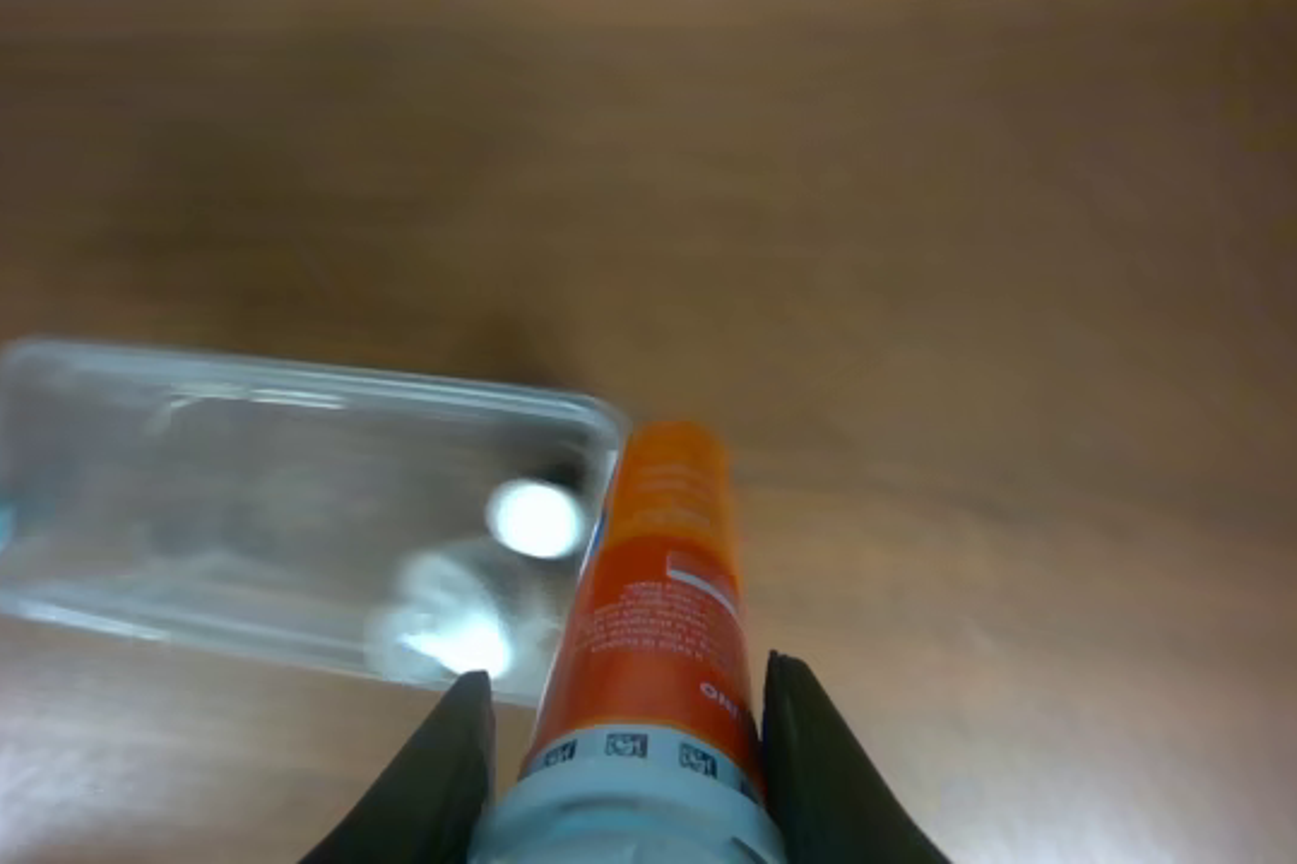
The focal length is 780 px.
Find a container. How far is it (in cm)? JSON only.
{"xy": [222, 501], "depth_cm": 46.5}
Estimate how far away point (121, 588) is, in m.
0.470
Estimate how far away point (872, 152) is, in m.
0.428
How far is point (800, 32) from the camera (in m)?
0.441
